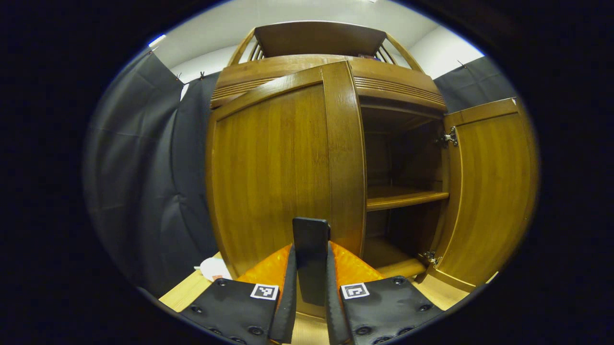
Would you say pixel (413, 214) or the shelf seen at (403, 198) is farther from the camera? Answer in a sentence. Of the pair pixel (413, 214) and the shelf seen at (403, 198), the one farther out is pixel (413, 214).
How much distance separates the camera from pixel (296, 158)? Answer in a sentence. From the viewpoint of this photo, pixel (296, 158) is 0.174 meters away.
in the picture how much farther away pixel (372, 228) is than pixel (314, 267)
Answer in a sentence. The additional distance from the camera to pixel (372, 228), beyond pixel (314, 267), is 0.507 meters.
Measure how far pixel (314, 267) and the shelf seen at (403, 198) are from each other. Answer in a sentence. Going straight from pixel (314, 267) to the shelf seen at (403, 198) covers 0.275 meters.
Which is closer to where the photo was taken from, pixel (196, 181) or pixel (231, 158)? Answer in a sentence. Comparing pixel (196, 181) and pixel (231, 158), the smaller distance from the camera belongs to pixel (231, 158).
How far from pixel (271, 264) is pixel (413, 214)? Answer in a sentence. The distance from pixel (413, 214) to pixel (271, 264) is 0.510 meters.
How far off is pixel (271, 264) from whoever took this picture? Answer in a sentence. The depth of pixel (271, 264) is 0.098 meters.
